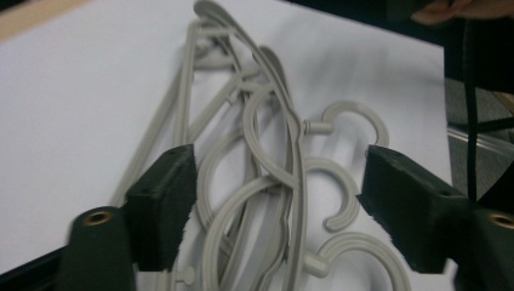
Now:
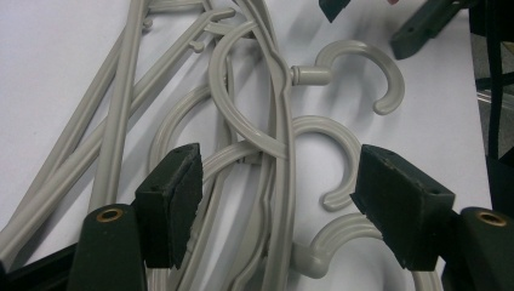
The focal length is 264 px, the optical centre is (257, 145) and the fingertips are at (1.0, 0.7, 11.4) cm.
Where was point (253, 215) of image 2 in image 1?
[275, 230]
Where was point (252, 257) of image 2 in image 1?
[274, 261]
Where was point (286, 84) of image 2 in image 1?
[300, 134]
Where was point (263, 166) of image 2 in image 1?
[282, 196]
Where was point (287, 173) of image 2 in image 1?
[301, 200]
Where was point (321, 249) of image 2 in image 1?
[325, 256]
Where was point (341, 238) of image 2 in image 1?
[339, 249]
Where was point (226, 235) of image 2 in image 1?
[252, 246]
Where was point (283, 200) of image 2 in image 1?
[298, 219]
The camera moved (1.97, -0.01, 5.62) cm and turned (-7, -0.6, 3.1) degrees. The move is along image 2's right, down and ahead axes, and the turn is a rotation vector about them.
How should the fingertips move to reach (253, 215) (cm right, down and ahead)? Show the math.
In image 1: (275, 230)
Lens distortion: small
Corrected for the turn = (275, 230) rotated by (7, 0.6, -3.1) degrees = (281, 195)
Shift in x = 281 − 253 = 28 px
Pixels from centre = 281 − 257 = 24 px
Depth = (focal length × move right − pixels from centre × move ahead) / shift = (264 × 1.97 − 24 × 5.62) / 28 = (520.08 − 134.88) / 28 = 385.2 / 28 = 13.8 cm
Right of the camera = (x − centre x) × depth / focal length = (253 − 257) × 13.8 / 264 = -0.2 cm
Down from the camera = (y − centre y) × depth / focal length = (215 − 145) × 13.8 / 264 = 3.7 cm
From the fingertips = (right, down, depth) − fingertips = (-0.2, 3.7, 13.8) − (1.0, 0.7, 11.4) = (-1.2, 3.0, 2.4) cm
Between the fingers? no
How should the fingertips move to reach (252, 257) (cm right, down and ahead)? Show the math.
In image 1: (274, 261)
Lens distortion: small
Corrected for the turn = (274, 261) rotated by (7, 0.6, -3.1) degrees = (281, 223)
Shift in y = 223 − 257 = -34 px
Pixels from centre = 223 − 145 = 78 px
Depth = (focal length × move down − pixels from centre × move ahead) / shift = (264 × (-0.01) − 78 × 5.62) / (-34) = (-2.64 − 438.36) / (-34) = -441 / (-34) = 13.0 cm
Right of the camera = (x − centre x) × depth / focal length = (252 − 257) × 13.0 / 264 = -0.2 cm
Down from the camera = (y − centre y) × depth / focal length = (257 − 145) × 13.0 / 264 = 5.5 cm
From the fingertips = (right, down, depth) − fingertips = (-0.2, 5.5, 13.0) − (1.0, 0.7, 11.4) = (-1.2, 4.8, 1.6) cm
Between the fingers? no
